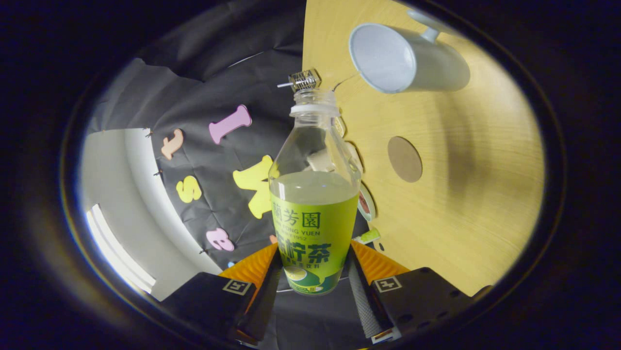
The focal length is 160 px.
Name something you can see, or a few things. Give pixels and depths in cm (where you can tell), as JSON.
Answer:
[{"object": "round brown coaster", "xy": [404, 159], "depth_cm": 30.5}, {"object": "clear plastic bottle", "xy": [314, 195]}, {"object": "white cup", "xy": [405, 58]}, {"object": "black booth wall", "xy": [194, 97]}, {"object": "wooden table", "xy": [460, 195]}]

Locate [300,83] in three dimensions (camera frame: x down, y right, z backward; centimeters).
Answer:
(-41.5, -5.5, -49.3)

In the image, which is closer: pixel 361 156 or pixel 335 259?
pixel 335 259

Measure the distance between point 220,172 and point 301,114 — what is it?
991 mm

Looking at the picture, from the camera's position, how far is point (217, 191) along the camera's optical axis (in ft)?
2.92

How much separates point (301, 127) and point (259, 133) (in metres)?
0.84

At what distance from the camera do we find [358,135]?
0.52 m

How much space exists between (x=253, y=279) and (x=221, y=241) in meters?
1.22

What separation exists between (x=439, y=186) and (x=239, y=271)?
1.020 feet

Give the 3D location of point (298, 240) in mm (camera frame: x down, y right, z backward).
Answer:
(41, -9, -83)

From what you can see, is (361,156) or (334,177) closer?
(334,177)

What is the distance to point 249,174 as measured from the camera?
0.88 metres

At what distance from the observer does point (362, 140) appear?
0.51 meters

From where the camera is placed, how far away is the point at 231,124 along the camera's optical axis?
2.655 feet

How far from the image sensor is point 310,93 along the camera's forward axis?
0.08m

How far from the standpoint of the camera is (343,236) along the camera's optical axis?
90 mm

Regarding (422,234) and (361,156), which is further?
(361,156)

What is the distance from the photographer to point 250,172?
2.884 feet
